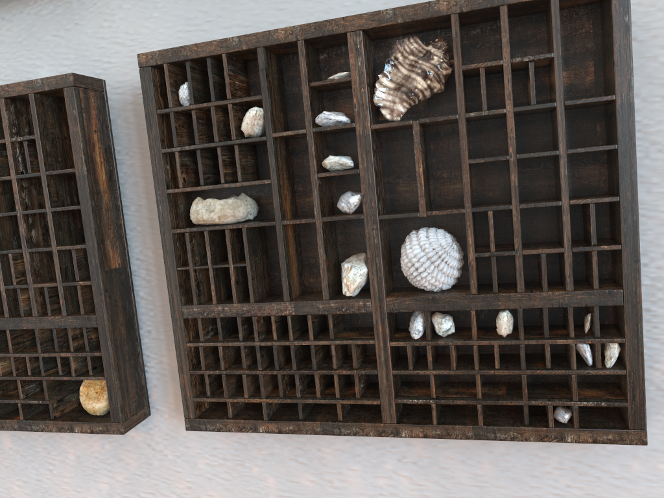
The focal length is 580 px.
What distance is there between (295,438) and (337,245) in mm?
237

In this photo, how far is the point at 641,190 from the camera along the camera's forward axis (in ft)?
1.81

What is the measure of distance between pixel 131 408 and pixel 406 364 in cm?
34

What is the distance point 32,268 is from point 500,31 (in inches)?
22.7

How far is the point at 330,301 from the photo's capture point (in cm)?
58

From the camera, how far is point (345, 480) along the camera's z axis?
26.0 inches

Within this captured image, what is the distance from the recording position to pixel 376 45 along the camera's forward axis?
58cm

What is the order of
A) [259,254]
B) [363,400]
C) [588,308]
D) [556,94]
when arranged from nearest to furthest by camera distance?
[556,94] < [588,308] < [363,400] < [259,254]

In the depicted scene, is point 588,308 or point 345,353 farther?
point 345,353

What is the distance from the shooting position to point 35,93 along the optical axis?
25.3 inches

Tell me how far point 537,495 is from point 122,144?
618 mm

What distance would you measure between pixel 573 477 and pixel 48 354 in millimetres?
602

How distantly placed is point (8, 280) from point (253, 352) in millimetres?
318

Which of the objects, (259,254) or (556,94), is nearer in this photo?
(556,94)

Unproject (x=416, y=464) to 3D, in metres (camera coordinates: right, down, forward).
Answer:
(0.09, 0.24, 0.63)

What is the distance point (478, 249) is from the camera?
21.9 inches

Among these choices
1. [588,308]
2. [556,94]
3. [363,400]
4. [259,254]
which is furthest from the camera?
[259,254]

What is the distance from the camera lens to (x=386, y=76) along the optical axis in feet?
1.80

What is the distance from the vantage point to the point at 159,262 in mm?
704

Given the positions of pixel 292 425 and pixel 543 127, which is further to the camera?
pixel 292 425

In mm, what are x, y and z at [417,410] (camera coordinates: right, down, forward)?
(90, 174, 606)

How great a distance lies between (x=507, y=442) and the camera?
1.99ft

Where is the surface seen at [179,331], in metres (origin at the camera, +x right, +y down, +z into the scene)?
(-0.17, 0.09, 0.63)
